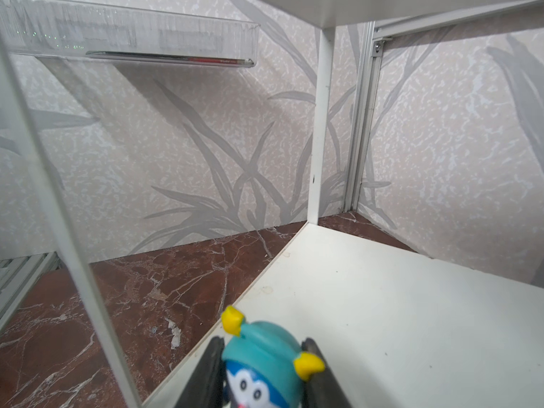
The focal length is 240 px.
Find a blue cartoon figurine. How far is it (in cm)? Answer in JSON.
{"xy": [269, 368], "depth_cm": 7.3}
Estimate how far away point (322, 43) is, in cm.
19.6
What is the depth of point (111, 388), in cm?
27.7
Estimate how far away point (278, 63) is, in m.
0.516
